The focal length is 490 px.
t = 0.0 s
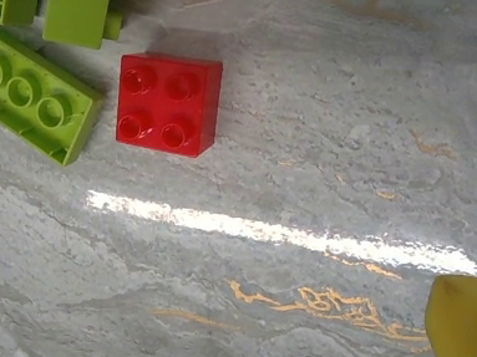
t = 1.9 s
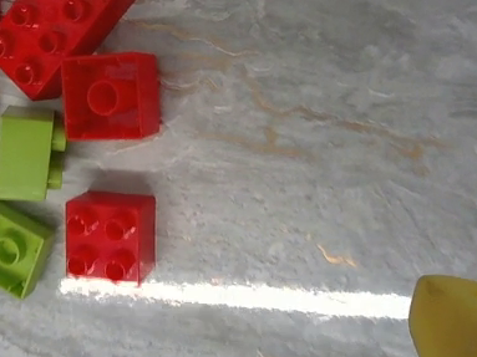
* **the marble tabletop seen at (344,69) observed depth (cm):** 18
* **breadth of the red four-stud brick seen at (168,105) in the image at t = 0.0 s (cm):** 4
